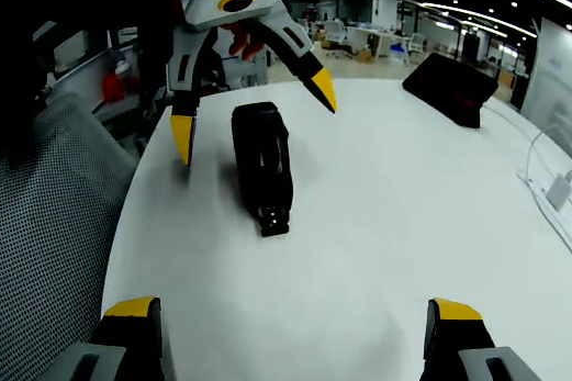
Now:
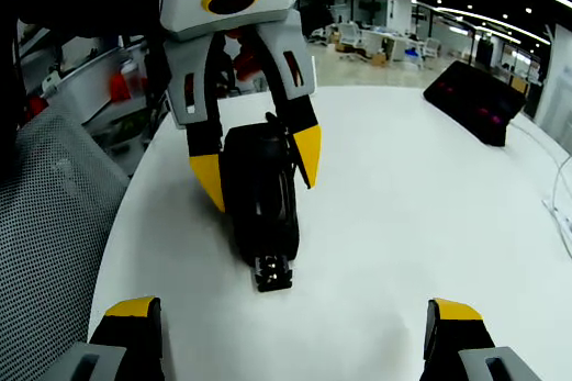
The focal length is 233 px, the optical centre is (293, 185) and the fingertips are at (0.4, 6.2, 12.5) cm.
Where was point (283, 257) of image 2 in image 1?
[281, 208]
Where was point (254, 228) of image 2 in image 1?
[257, 180]
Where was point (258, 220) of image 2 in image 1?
[261, 172]
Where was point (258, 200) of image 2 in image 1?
[261, 151]
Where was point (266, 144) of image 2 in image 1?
[265, 115]
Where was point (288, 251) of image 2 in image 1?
[285, 203]
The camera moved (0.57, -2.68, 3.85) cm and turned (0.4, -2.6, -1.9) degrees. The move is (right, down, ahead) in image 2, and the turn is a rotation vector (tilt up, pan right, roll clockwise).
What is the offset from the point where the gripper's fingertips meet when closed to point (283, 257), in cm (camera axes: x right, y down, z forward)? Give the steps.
Match in image 1: (281, 208)
Lens distortion: small
With the camera's turn undone = (281, 208) rotated by (-0.4, 2.6, 1.9) degrees = (291, 209)
Shift in y = 209 - 257 = -48 px
Pixels from centre = 209 - 185 = 24 px
Depth = (focal length * move down - pixels from centre * move ahead) / shift = (233 * (-2.68) - 24 * 3.85) / (-48) = (-624.44 - 92.4) / (-48) = -716.84 / (-48) = 14.9 cm
Right of the camera ≈ -0.6 cm
Down from the camera ≈ 4.8 cm
Offset = (right, down, depth) - fingertips = (-0.6, 4.8, 14.9) - (0.4, 6.2, 12.5) = (-1.0, -1.4, 2.4) cm
Between the fingers? no
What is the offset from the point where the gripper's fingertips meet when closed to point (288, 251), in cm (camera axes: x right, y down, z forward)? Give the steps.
Match in image 1: (285, 203)
Lens distortion: small
With the camera's turn undone = (285, 203) rotated by (-0.4, 2.6, 1.9) degrees = (295, 205)
Shift in y = 205 - 251 = -46 px
Pixels from centre = 205 - 185 = 20 px
Depth = (focal length * move down - pixels from centre * move ahead) / shift = (233 * (-2.68) - 20 * 3.85) / (-46) = (-624.44 - 77) / (-46) = -701.44 / (-46) = 15.2 cm
Right of the camera ≈ -0.3 cm
Down from the camera ≈ 4.5 cm
Offset = (right, down, depth) - fingertips = (-0.3, 4.5, 15.2) - (0.4, 6.2, 12.5) = (-0.7, -1.7, 2.7) cm
Between the fingers? no
